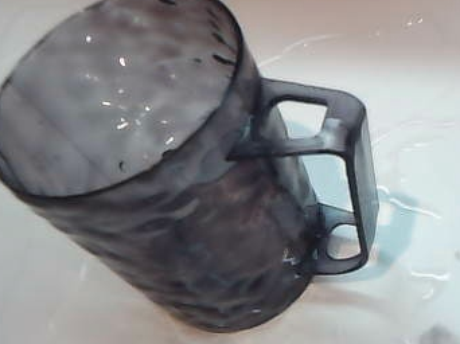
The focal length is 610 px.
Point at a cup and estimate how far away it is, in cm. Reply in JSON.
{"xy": [136, 131], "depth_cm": 21.8}
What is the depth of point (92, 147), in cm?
20.5
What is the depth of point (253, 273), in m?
0.194
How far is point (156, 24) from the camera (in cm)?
19.3
